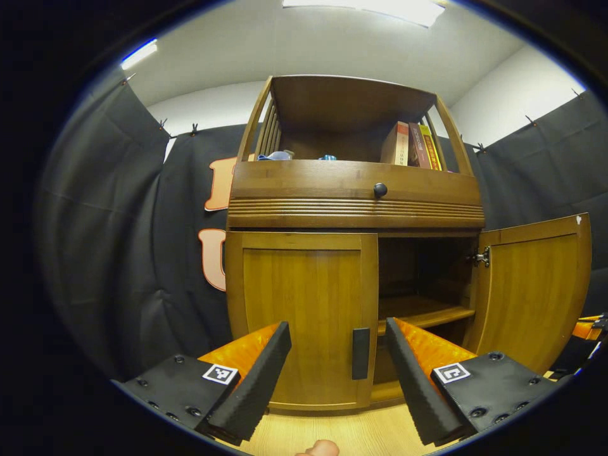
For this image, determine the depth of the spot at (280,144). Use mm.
approx. 800 millimeters
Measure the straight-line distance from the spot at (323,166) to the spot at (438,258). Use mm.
approx. 461 millimeters
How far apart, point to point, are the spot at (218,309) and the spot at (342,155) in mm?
approx. 934 millimeters
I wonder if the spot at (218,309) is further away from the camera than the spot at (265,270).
yes
